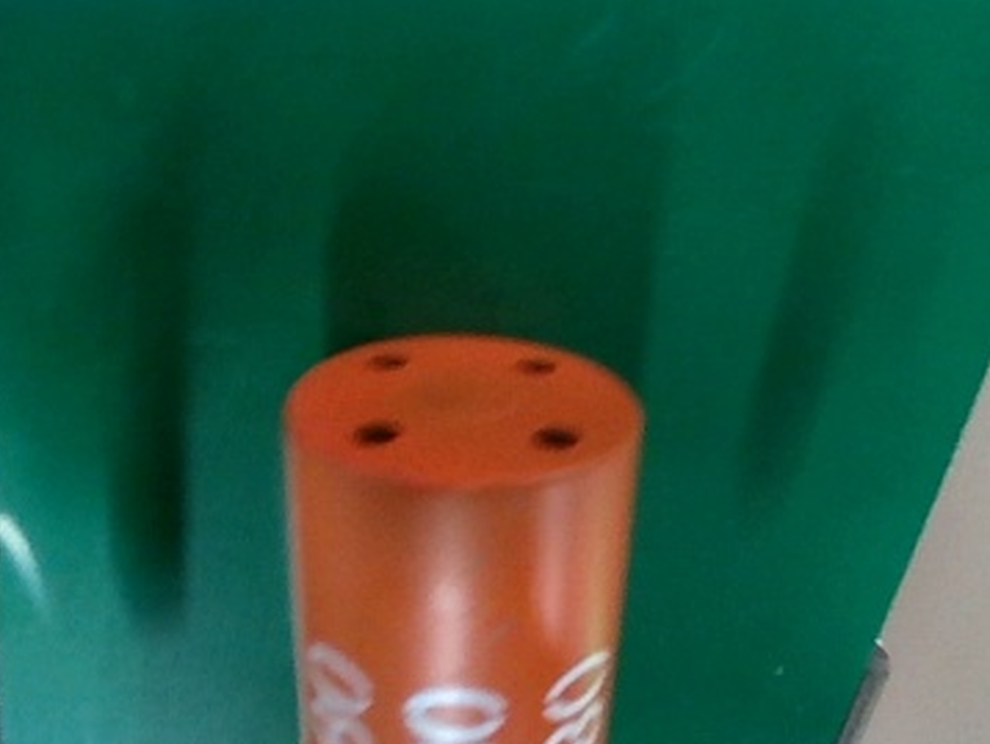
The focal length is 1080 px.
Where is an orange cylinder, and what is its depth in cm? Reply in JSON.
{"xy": [463, 466], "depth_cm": 11.7}
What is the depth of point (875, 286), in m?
0.157
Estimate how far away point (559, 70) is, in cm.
13.7
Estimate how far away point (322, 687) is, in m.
0.135
